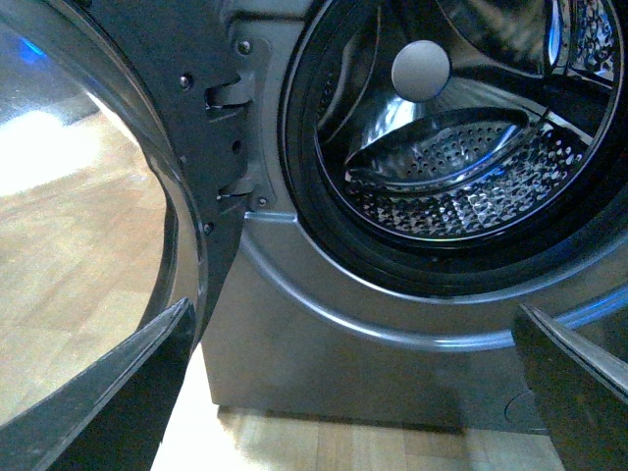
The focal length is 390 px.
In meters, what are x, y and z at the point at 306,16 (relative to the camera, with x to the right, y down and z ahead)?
(-0.006, -0.178, 0.308)

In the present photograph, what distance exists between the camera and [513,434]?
0.600m

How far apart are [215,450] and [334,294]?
1.026 ft

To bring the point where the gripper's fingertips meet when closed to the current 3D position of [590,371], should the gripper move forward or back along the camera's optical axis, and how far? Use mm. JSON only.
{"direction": "back", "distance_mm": 28}

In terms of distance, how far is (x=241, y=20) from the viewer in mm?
310

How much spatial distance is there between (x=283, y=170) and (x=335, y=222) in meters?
0.083

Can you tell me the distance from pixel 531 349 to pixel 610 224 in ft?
1.344

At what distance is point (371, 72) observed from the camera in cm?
72.4

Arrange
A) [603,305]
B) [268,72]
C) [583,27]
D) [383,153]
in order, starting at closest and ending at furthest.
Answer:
[268,72]
[603,305]
[583,27]
[383,153]

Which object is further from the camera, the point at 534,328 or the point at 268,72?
the point at 268,72

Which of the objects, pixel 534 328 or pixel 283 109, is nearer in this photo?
pixel 534 328

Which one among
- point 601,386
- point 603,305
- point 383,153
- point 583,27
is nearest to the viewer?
point 601,386

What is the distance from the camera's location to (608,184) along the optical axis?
1.342 ft

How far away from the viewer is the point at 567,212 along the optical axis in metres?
0.455

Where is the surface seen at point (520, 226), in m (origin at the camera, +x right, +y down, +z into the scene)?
(0.262, -0.019, 0.493)

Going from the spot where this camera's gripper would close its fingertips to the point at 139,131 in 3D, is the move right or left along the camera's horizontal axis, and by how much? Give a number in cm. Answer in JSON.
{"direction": "left", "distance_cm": 9.3}

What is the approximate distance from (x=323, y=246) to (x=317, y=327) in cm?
11.3

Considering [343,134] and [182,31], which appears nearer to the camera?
[182,31]

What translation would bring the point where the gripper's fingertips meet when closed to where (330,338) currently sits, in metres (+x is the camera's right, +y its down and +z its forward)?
(0.011, 0.105, 0.399)

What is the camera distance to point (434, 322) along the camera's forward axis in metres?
0.481

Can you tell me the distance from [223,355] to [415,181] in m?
0.506

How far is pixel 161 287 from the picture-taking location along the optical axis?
1.000 ft

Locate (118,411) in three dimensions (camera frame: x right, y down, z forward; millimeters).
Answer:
(-34, 30, 68)

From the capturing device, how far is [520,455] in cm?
57.4

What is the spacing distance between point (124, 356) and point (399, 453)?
0.601 m

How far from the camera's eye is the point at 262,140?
367mm

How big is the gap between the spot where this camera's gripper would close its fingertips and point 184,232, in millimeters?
155
